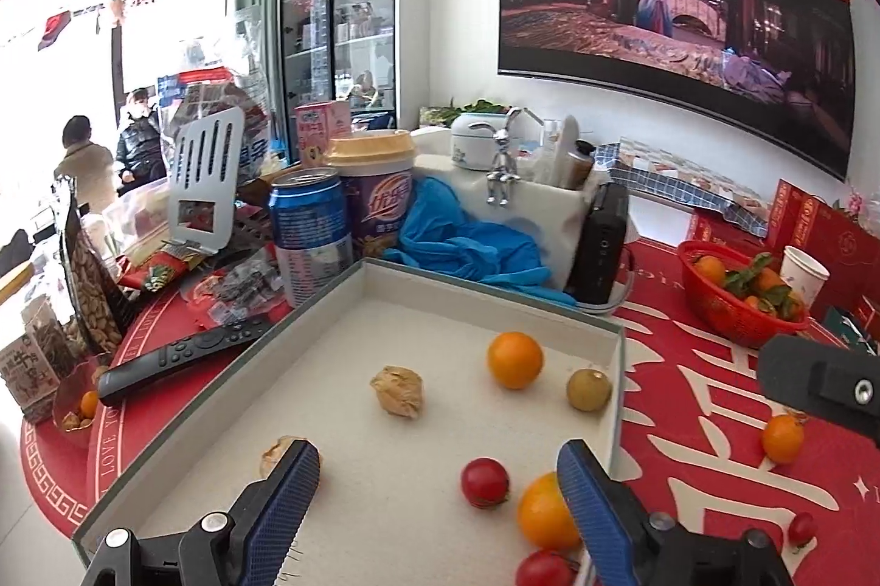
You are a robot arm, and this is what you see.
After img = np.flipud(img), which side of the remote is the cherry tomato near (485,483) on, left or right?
Right.
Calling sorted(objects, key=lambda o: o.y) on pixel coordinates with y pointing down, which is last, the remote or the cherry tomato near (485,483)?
The cherry tomato.
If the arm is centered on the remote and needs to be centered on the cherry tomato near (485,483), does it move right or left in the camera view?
Right.
